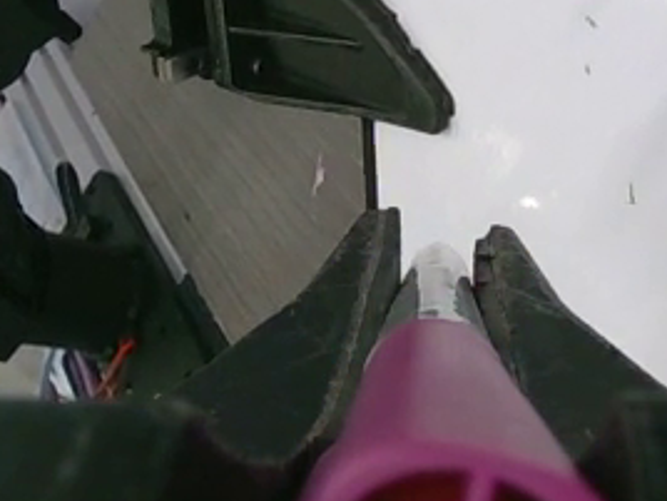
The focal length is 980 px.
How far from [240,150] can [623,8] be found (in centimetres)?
33.8

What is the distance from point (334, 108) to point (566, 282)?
0.093 metres

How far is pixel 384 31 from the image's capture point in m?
0.298

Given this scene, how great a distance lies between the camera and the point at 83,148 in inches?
26.92

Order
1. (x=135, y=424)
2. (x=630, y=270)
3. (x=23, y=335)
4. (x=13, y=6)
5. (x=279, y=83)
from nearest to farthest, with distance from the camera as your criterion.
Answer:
(x=135, y=424)
(x=630, y=270)
(x=279, y=83)
(x=13, y=6)
(x=23, y=335)

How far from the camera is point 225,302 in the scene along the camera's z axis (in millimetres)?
532

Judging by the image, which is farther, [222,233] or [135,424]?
[222,233]

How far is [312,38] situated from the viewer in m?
0.310

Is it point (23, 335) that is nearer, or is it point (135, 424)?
point (135, 424)

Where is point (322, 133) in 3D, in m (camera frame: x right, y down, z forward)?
(-0.005, -0.060, 0.497)

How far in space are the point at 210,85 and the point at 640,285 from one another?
370 mm

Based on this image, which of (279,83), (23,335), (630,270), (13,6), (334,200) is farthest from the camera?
(23,335)

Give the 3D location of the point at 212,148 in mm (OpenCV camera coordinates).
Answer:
(-68, -59, 570)

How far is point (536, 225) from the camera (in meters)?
0.296

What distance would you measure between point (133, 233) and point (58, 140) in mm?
151

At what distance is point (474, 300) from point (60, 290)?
0.452 m

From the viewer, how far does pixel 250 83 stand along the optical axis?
13.10 inches

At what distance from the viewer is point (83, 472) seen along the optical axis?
36mm

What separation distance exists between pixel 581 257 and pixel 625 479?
10.11 inches

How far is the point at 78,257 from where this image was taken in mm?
549

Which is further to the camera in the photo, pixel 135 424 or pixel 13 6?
pixel 13 6

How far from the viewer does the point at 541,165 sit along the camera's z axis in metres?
0.283

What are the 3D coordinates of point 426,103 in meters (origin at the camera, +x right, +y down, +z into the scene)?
(0.029, -0.045, 0.299)
